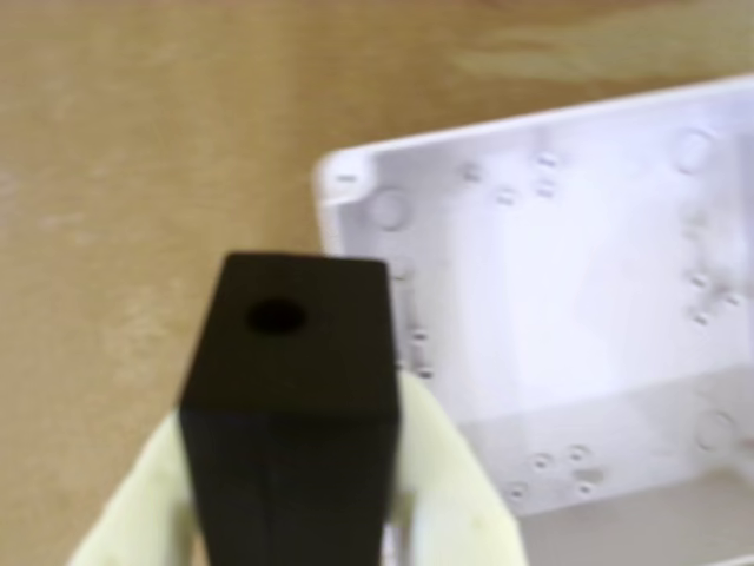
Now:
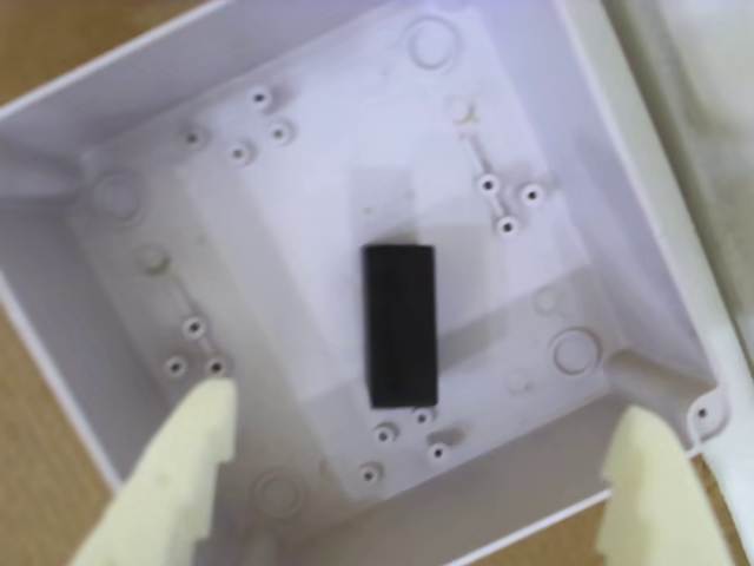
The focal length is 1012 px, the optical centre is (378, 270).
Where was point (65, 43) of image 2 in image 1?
[386, 63]
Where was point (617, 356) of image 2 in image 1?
[745, 444]
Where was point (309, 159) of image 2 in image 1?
[558, 219]
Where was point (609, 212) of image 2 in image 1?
out of view
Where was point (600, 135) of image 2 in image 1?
out of view
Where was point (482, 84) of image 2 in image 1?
[716, 194]
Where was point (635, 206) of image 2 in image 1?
out of view
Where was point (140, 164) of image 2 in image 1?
[418, 186]
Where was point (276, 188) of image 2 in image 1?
[523, 236]
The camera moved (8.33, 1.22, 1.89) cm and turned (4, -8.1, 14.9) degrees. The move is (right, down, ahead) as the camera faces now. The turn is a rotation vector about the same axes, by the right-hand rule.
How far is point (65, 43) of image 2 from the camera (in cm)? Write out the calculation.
In image 1: (386, 63)
Lens distortion: small
Corrected for the turn = (386, 63) rotated by (-4, 8.1, -14.9) degrees = (483, 120)
Disparity in x = 483 − 65 = 418 px
Pixels from centre = 483 − 378 = 105 px
Depth = (focal length × move right − pixels from centre × move ahead) ÷ disparity = (1012 × 8.33 − 105 × 1.89) ÷ 418 = (8429.96 − 198.45) ÷ 418 = 8231.51 ÷ 418 = 19.7 cm
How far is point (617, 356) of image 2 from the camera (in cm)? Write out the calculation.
In image 1: (745, 444)
Lens distortion: small
Corrected for the turn = (745, 444) rotated by (-4, 8.1, -14.9) degrees = (967, 403)
Disparity in x = 967 − 617 = 350 px
Pixels from centre = 967 − 378 = 589 px
Depth = (focal length × move right − pixels from centre × move ahead) ÷ disparity = (1012 × 8.33 − 589 × 1.89) ÷ 350 = (8429.96 − 1113.21) ÷ 350 = 7316.75 ÷ 350 = 20.9 cm
